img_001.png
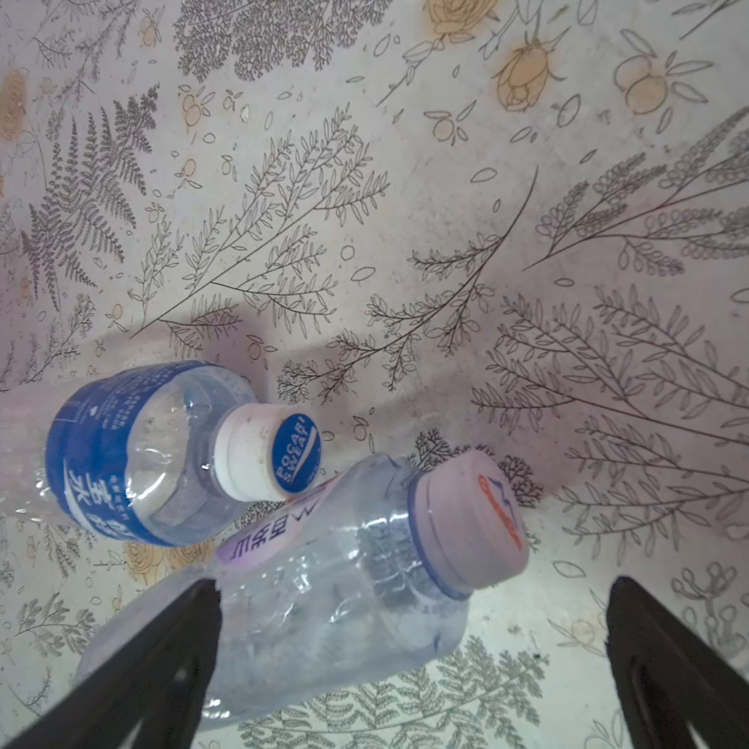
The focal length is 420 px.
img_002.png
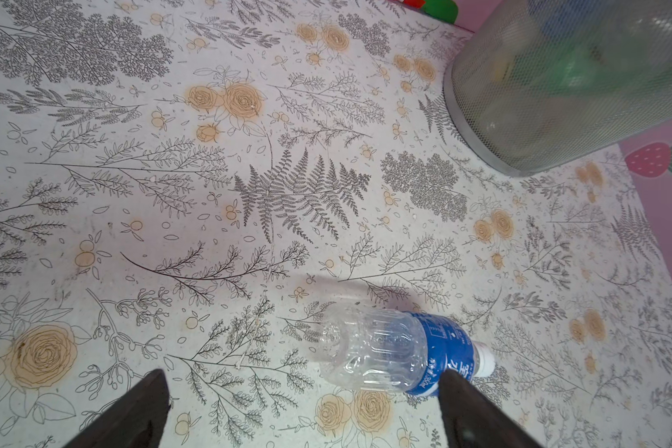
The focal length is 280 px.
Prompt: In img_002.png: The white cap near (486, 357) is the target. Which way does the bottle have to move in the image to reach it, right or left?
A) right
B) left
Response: A

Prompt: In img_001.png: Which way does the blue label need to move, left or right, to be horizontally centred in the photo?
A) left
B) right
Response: B

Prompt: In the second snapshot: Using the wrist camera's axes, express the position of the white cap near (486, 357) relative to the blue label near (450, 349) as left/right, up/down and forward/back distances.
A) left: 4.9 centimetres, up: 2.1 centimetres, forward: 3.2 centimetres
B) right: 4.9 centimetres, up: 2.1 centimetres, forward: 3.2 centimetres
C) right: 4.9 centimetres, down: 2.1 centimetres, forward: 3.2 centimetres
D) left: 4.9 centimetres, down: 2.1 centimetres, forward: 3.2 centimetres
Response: C

